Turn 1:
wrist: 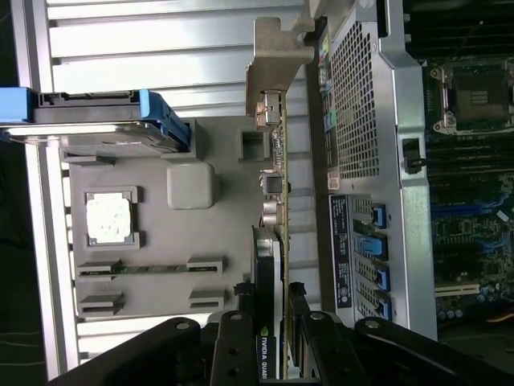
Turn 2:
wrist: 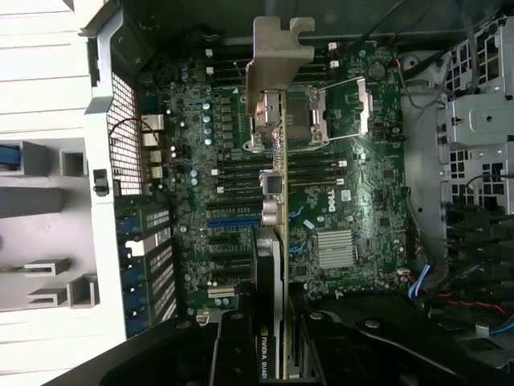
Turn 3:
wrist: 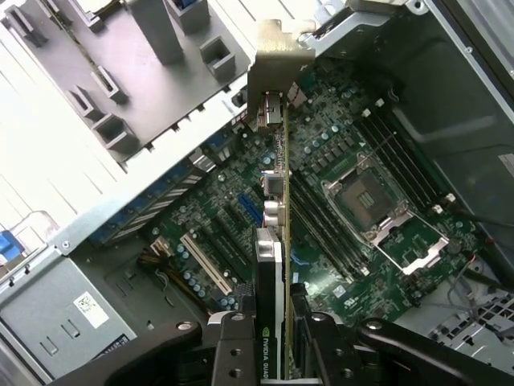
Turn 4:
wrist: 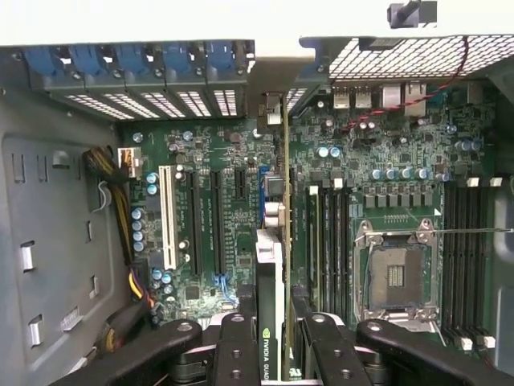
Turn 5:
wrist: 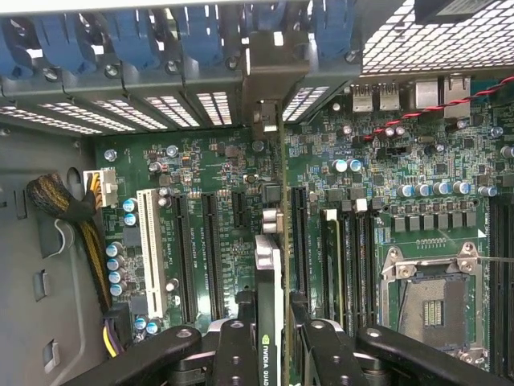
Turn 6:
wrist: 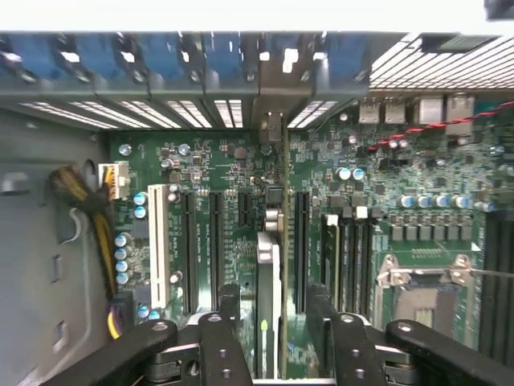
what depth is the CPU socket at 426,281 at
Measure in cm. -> 23.6
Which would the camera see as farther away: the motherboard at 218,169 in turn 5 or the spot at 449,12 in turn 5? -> motherboard at 218,169 in turn 5
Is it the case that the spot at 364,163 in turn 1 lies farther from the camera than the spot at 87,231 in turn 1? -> No.
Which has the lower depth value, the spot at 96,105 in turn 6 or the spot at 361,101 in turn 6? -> spot at 96,105 in turn 6
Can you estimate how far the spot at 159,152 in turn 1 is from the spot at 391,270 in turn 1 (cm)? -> 21.4
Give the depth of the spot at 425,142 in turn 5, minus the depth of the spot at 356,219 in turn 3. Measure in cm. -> -16.2
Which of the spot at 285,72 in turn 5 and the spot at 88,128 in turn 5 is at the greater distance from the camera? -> spot at 88,128 in turn 5
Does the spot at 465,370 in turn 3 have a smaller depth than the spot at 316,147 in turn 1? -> Yes.
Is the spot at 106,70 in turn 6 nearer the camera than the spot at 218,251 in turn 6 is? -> Yes.
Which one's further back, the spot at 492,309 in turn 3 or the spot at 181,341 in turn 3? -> spot at 492,309 in turn 3
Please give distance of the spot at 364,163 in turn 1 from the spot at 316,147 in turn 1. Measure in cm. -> 10.6
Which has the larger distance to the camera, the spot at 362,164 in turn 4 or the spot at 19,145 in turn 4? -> spot at 362,164 in turn 4
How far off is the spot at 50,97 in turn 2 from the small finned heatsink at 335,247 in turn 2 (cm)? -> 39.7
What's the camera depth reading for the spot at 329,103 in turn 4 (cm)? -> 26.4
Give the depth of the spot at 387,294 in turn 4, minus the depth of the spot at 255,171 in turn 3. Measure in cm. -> -9.6
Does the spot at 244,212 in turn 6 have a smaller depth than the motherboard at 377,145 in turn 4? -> Yes.
